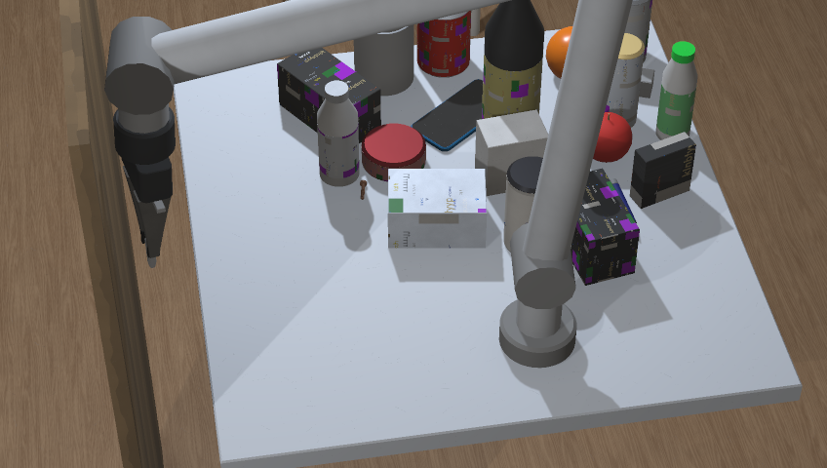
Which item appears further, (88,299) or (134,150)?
(88,299)

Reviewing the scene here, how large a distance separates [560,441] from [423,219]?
99.5cm

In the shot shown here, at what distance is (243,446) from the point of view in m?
2.19

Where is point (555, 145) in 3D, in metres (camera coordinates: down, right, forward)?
(-0.095, 0.153, 2.053)

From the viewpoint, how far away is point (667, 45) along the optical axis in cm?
401.8

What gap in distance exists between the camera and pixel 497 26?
2399 millimetres

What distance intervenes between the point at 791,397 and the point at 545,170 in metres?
0.44

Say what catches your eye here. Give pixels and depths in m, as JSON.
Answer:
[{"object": "can", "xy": [445, 45], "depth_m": 2.600}]

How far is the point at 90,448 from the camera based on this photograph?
3253 mm

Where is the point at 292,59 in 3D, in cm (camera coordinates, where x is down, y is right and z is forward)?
(-23.4, -16.3, 255.7)

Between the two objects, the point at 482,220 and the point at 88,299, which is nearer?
the point at 482,220

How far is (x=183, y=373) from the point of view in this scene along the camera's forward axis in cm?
337.1

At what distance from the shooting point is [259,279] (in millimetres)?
2373

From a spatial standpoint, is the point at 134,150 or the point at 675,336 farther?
the point at 675,336

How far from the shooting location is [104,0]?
4121mm

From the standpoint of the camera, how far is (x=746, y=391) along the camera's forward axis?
2.25 meters

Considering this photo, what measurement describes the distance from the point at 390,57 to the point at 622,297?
483 millimetres

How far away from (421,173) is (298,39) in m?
0.52
